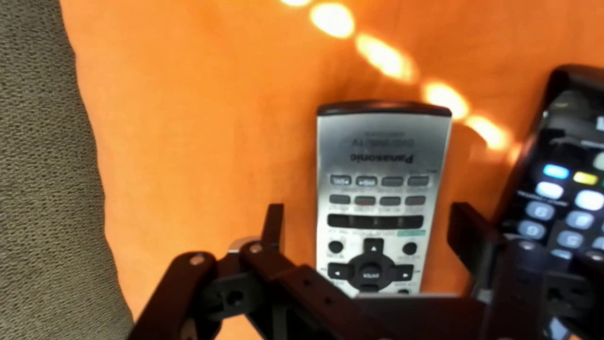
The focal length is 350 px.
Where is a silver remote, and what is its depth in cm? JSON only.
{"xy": [380, 188], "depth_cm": 13.7}
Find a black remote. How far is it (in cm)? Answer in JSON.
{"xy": [558, 188], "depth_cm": 14.0}
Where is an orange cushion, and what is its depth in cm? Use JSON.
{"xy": [198, 156], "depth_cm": 15.8}
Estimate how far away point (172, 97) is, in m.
0.15
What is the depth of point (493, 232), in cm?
12.9
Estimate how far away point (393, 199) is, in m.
0.14
